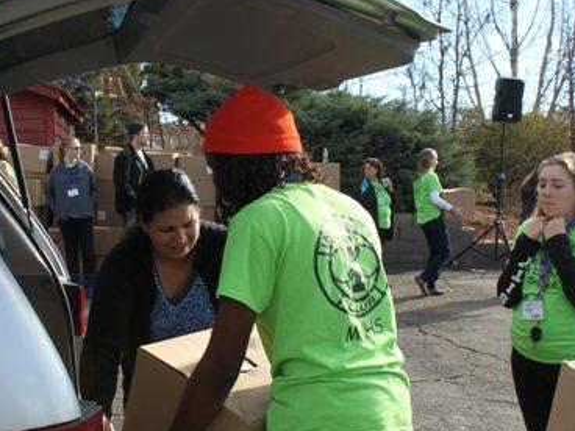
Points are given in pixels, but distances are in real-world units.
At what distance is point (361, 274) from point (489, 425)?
10.6ft

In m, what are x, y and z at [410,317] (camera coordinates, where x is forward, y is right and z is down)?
(7.55, 1.33, 1.11)

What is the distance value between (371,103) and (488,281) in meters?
4.88

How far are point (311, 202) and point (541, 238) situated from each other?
157 centimetres

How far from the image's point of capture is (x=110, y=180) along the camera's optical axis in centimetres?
891

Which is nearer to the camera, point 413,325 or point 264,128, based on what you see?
point 264,128

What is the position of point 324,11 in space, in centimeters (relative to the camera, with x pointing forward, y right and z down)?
(171, 9, -50)

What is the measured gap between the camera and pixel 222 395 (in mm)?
1613

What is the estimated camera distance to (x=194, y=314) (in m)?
2.26

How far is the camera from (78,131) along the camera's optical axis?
1824cm

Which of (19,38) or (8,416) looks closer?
(8,416)

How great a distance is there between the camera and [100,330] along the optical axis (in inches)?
83.1

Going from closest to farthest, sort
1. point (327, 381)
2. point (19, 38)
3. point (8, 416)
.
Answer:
point (8, 416) < point (327, 381) < point (19, 38)

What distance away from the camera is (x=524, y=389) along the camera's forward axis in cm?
288

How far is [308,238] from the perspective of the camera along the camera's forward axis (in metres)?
1.62

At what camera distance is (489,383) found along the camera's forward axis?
5.39 m

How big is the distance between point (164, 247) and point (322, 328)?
0.77 m

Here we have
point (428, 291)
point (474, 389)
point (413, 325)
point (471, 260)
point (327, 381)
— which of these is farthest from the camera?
point (471, 260)

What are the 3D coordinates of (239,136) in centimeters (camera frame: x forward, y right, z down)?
(174, -12, -20)

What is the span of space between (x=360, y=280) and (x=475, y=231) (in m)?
10.9

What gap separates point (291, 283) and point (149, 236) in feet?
2.57

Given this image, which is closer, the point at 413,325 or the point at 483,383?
the point at 483,383

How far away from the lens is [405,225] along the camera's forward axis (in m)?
11.6
